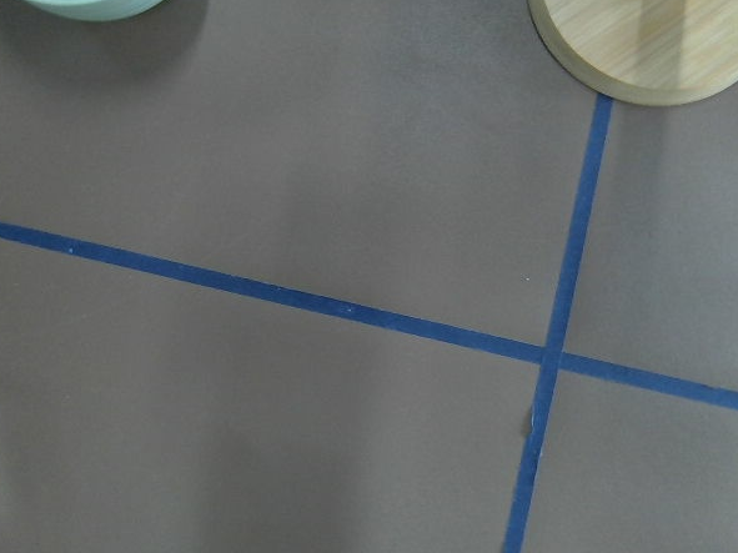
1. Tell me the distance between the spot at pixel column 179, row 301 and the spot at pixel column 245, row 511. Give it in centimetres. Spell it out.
thirteen centimetres
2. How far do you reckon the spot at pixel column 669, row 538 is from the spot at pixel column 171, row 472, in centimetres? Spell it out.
twenty-eight centimetres
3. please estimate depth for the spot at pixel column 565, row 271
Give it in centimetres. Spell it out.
thirty-four centimetres
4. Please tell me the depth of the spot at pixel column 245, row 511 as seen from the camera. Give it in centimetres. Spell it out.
thirty-three centimetres
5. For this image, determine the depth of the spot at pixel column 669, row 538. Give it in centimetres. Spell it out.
thirty-two centimetres
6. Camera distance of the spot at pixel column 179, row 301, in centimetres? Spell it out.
thirty-four centimetres
